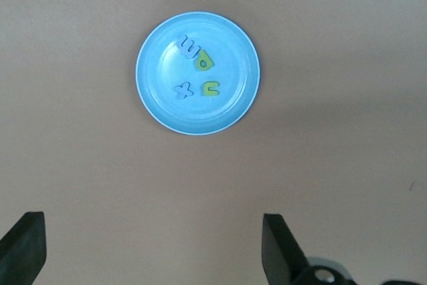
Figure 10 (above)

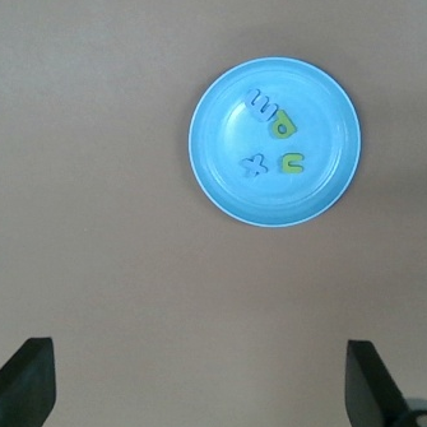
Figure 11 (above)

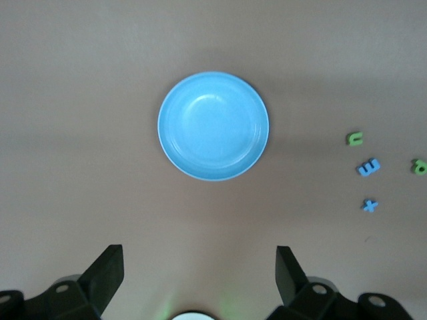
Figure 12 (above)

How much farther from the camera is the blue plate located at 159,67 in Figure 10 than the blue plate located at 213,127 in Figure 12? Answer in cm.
12.8 cm

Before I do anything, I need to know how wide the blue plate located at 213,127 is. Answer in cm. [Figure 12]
19.9 cm

